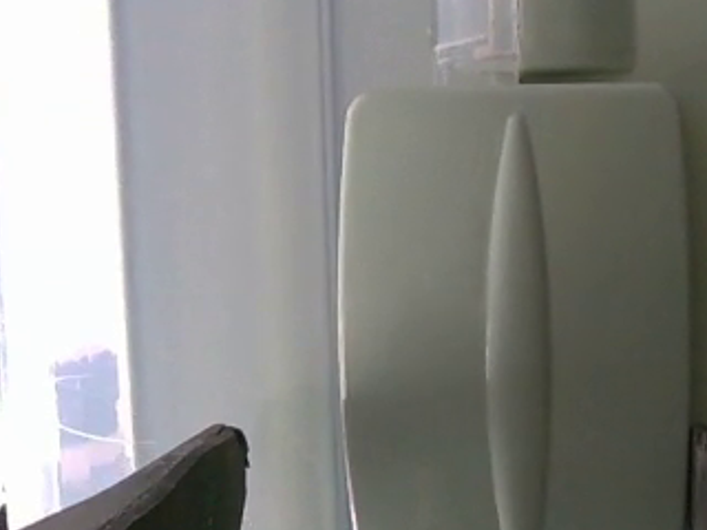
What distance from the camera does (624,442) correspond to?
133mm

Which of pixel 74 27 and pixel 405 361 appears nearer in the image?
pixel 405 361

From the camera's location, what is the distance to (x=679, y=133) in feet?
0.441

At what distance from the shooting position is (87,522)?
0.103 metres

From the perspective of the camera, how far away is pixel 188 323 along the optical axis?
189mm

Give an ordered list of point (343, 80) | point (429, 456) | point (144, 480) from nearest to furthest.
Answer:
point (144, 480)
point (429, 456)
point (343, 80)

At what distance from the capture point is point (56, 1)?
7.56 inches

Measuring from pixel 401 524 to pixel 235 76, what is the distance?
9.9cm

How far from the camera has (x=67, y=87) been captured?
0.193m

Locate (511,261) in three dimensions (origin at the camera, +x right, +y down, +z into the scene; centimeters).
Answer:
(2.5, -0.1, 13.4)

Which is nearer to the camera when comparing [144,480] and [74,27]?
[144,480]

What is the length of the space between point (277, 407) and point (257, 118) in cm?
6.1

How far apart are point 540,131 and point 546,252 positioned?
1.9 centimetres

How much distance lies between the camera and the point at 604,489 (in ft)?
0.439

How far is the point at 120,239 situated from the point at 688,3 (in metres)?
0.120

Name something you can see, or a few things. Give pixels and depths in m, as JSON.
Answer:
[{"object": "pale latch", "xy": [513, 374], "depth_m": 0.134}]

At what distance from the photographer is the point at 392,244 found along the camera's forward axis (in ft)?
0.462

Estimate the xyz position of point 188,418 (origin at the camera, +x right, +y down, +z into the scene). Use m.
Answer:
(-0.035, 0.033, 0.189)
